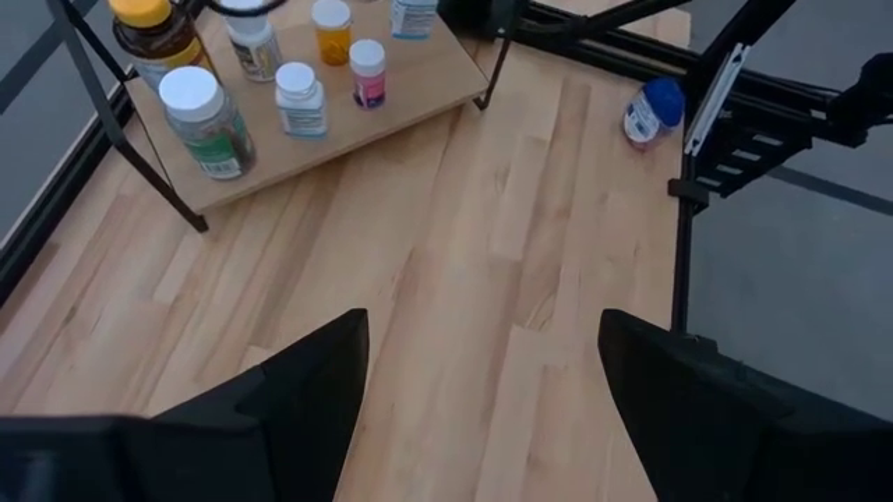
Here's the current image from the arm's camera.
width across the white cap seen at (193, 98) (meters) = 0.05
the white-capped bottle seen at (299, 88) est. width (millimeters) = 49
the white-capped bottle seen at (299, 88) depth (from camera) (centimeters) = 46
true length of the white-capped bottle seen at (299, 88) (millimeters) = 83
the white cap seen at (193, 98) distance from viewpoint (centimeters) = 40
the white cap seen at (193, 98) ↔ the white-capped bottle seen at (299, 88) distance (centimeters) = 10
